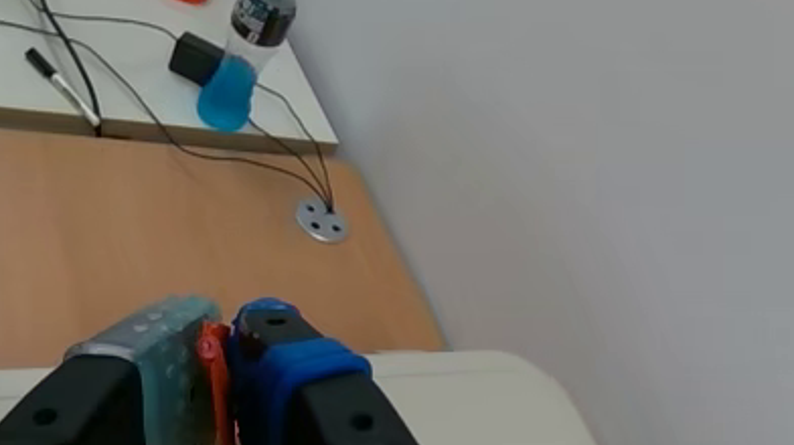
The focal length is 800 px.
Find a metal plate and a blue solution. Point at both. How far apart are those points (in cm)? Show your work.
Metal plate: pixel (329, 227), depth ~ 98.0 cm
Blue solution: pixel (225, 96), depth ~ 98.3 cm
Gap across the image ~ 20.8 cm
Depth gap = 98.3 - 98.0 = 0.3 cm
Straight-line distance = sqrt(gap across the image**2 + depth gap**2) = sqrt(20.8**2 + 0.3**2) = 20.8 cm
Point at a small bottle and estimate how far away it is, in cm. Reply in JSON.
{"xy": [266, 1], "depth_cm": 87.8}
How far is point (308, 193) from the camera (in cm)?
100.8
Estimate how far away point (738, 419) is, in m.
0.651
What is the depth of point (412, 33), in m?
0.976
